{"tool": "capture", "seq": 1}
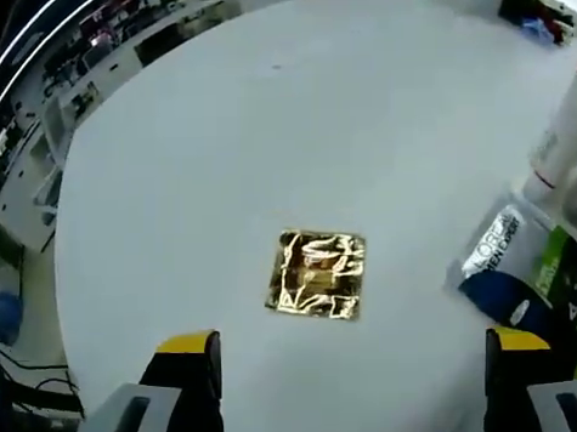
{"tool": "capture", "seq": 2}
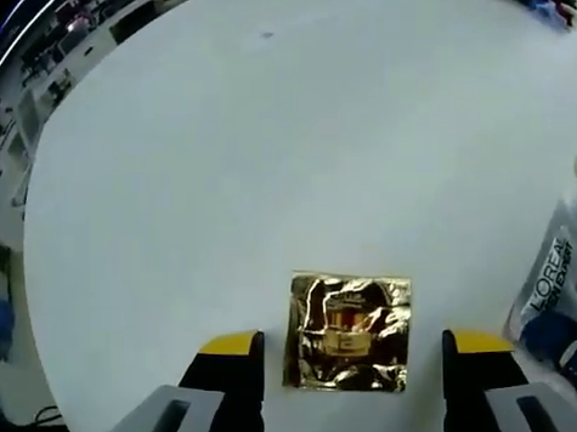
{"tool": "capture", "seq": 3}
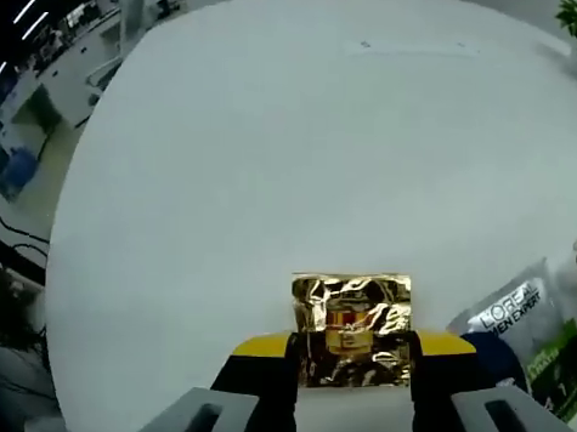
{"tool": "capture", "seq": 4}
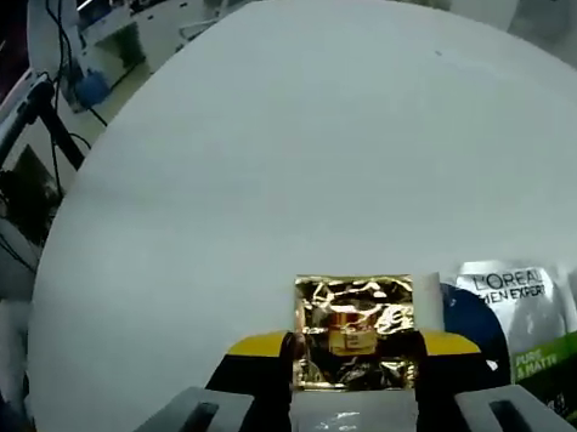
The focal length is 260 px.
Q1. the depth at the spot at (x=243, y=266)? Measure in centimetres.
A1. Maybe 15.1 centimetres.

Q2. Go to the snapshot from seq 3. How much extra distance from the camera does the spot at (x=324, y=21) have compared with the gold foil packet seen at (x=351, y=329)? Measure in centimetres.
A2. My estimate is 25.8 centimetres.

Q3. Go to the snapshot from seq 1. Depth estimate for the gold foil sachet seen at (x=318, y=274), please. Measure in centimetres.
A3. Maybe 17.6 centimetres.

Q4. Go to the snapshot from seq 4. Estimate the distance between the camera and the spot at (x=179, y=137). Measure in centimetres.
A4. Depth: 23.2 centimetres.

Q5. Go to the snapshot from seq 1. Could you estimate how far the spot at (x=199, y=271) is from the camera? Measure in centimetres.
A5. About 20.3 centimetres from the camera.

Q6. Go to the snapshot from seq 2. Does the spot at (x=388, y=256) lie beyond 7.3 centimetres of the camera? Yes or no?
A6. Yes.

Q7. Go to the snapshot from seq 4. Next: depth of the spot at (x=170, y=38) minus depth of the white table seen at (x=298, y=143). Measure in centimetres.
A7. The spot at (x=170, y=38) sits 147.9 centimetres further back.

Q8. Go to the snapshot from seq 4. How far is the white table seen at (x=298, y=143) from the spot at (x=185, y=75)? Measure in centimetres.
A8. Approximately 25.8 centimetres.

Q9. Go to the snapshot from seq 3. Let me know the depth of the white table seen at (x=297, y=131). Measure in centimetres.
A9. Estimated at 22.5 centimetres.

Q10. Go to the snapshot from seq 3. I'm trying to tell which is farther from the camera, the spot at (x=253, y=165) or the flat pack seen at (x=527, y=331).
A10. I think the spot at (x=253, y=165).

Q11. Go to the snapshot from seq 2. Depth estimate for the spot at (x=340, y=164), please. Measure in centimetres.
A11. Looks like 16.0 centimetres.

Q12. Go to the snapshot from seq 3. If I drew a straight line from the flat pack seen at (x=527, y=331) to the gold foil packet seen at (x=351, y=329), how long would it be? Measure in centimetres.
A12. That's roughly 13.8 centimetres.

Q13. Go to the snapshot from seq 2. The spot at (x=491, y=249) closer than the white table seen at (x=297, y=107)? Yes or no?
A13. Yes.

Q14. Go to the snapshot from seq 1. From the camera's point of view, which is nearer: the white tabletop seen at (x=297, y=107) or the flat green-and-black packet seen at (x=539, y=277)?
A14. Going with the flat green-and-black packet.

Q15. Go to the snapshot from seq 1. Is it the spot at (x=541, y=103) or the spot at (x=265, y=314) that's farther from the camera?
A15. The spot at (x=541, y=103) is further.

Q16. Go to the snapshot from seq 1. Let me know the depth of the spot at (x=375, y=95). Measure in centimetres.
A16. About 26.7 centimetres from the camera.

